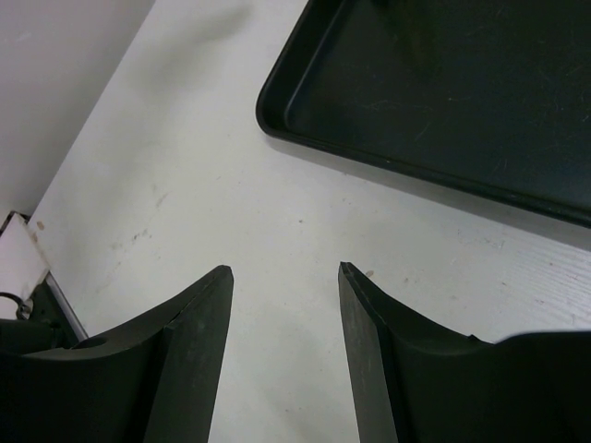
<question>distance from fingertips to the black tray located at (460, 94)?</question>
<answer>My estimate: 18.1 centimetres.</answer>
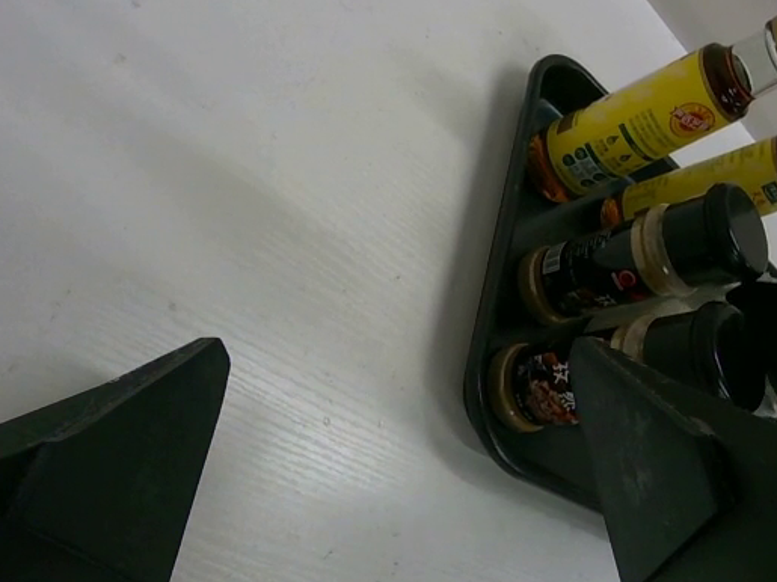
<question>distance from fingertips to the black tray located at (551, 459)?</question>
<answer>My estimate: 16.4 centimetres.</answer>
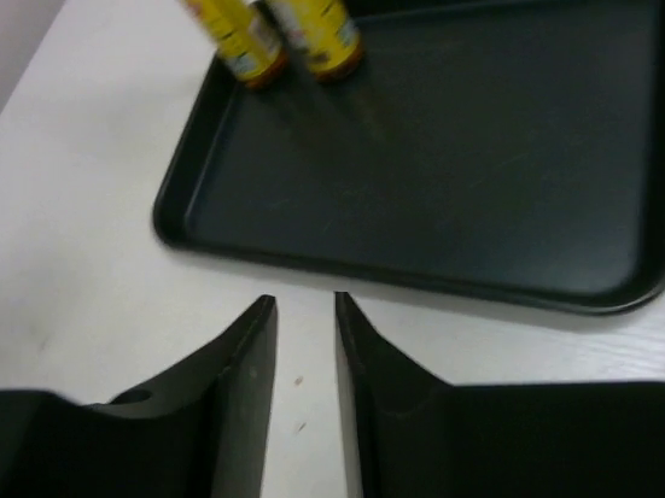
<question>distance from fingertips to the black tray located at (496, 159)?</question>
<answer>My estimate: 19.8 centimetres.</answer>
